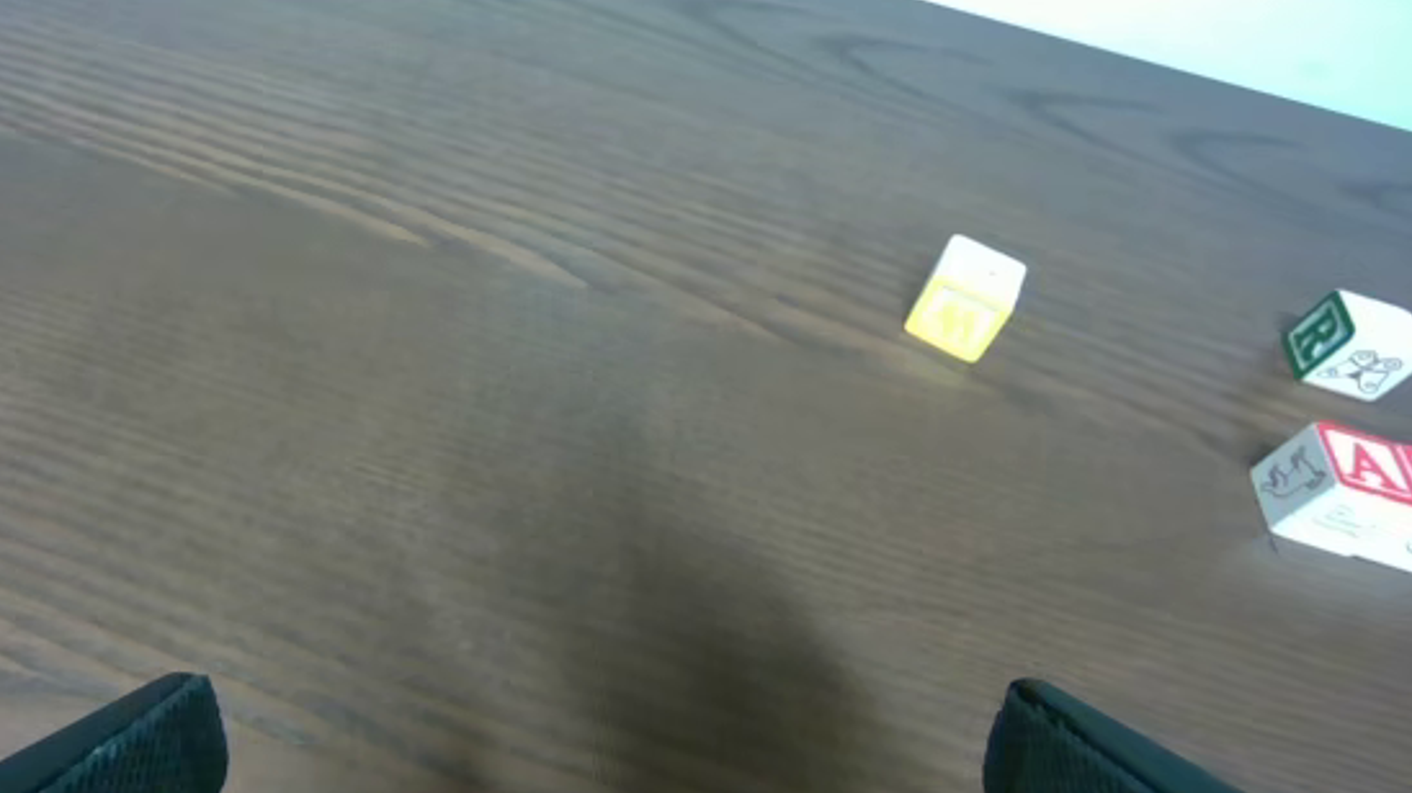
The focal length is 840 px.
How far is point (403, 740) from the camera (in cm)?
20.2
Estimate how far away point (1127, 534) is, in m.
0.281
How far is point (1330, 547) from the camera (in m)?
0.290
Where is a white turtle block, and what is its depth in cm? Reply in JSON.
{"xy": [1333, 485], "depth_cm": 27.2}
